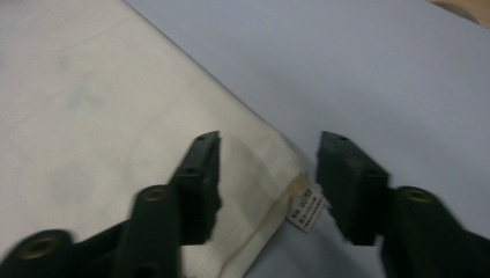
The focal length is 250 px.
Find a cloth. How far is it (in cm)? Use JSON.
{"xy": [111, 101], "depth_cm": 14.8}
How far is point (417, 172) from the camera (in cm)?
12.3
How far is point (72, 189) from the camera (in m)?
0.128
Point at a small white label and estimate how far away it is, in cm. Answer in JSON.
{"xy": [306, 205], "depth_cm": 11.9}
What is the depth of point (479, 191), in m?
0.118
